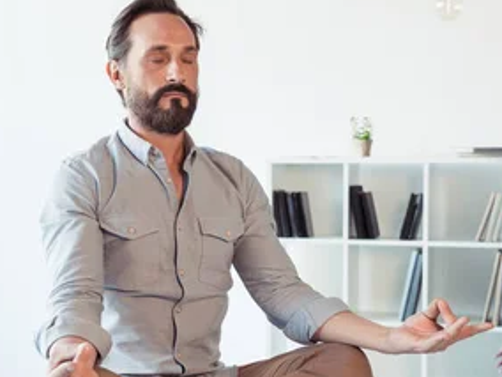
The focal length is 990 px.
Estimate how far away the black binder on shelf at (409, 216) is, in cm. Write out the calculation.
Edge pixels: (418, 192), (407, 240)
True size ≈ 21.6 cm
Size in pixels = sqrt((418 - 407)^2 + (240 - 192)^2) = 49 px
Distance from the camera = focal length * true size / size in pixels = 990 * 21.6 / 49 = 436.4 cm
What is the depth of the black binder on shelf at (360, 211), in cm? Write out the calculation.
Edge pixels: (357, 184), (359, 239)
True size ≈ 24.5 cm
Size in pixels = sqrt((359 - 357)^2 + (239 - 184)^2) = 55 px
Distance from the camera = focal length * true size / size in pixels = 990 * 24.5 / 55 = 441.0 cm
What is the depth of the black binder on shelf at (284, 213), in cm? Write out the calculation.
Edge pixels: (279, 189), (284, 237)
True size ≈ 22.0 cm
Size in pixels = sqrt((284 - 279)^2 + (237 - 189)^2) = 48 px
Distance from the camera = focal length * true size / size in pixels = 990 * 22.0 / 48 = 453.8 cm
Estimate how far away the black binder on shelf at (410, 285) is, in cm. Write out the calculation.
Edge pixels: (417, 249), (407, 318)
True size ≈ 30.8 cm
Size in pixels = sqrt((417 - 407)^2 + (318 - 249)^2) = 70 px
Distance from the camera = focal length * true size / size in pixels = 990 * 30.8 / 70 = 435.6 cm
